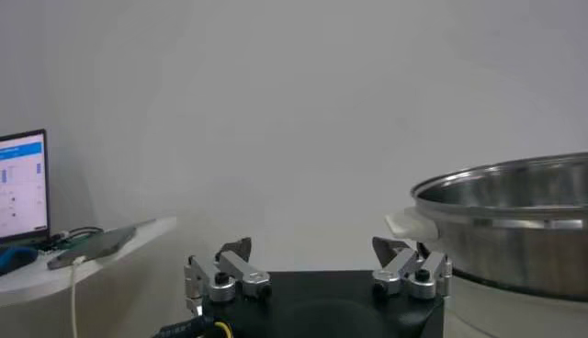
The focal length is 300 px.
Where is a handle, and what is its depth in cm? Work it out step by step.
Location: (411, 225)
Opposite edges: (393, 234), (430, 220)
Size in the image = sqrt((430 - 393)^2 + (234 - 220)^2) = 40 px
Actual size: about 4.2 cm
Distance from the camera = focal length * actual size / size in the image = 300 * 4.2 / 40 = 31.5 cm
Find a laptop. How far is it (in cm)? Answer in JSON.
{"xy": [25, 225], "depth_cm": 64.8}
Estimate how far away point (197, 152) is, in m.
0.716
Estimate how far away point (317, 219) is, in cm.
69.8
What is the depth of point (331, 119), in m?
0.676
